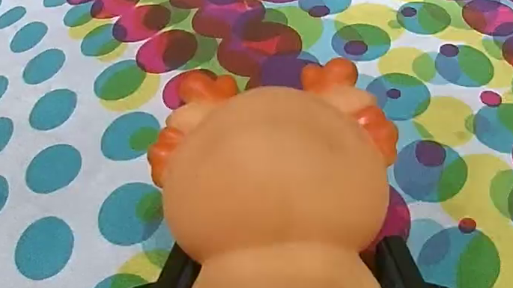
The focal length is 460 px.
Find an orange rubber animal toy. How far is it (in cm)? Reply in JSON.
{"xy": [273, 179], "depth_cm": 9.1}
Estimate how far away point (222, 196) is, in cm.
9.2
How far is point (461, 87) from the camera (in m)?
0.168
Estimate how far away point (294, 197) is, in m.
0.090
